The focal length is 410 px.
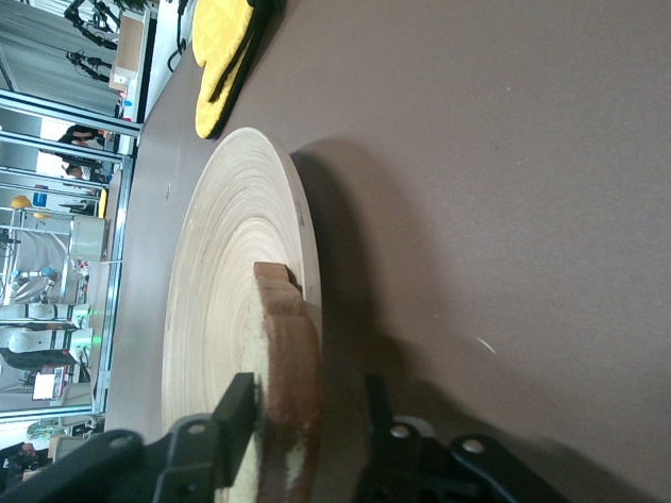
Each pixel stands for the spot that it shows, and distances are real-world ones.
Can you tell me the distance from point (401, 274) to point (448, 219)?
0.118ft

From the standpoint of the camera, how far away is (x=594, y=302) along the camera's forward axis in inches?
4.75

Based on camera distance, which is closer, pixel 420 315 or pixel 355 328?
pixel 420 315

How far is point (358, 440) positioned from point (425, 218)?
0.116 m

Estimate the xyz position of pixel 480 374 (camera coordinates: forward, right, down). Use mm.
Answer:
(151, 54, 46)

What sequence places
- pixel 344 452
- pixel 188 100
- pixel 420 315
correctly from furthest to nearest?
1. pixel 188 100
2. pixel 344 452
3. pixel 420 315

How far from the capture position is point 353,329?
0.222 m

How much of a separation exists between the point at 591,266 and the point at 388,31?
0.559ft

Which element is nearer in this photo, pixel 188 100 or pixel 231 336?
pixel 231 336

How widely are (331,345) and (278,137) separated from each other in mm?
189

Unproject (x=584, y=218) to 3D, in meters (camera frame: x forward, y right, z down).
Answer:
(0.126, 0.077, -0.010)

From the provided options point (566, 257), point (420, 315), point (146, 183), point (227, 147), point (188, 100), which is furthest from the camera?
point (146, 183)

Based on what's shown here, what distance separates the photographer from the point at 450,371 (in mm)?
163

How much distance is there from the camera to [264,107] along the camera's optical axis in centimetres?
38.0

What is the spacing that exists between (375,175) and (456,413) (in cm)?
12.3

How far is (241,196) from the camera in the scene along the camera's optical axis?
313mm

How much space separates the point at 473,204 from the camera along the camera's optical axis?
0.163 m

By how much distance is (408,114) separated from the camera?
0.669 feet

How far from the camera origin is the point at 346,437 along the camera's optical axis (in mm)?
215

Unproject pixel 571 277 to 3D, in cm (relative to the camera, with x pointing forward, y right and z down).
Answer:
(12.8, 7.4, 0.8)

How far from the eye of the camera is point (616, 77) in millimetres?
123

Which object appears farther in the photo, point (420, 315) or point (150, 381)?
point (150, 381)

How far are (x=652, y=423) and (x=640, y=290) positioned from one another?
0.113ft
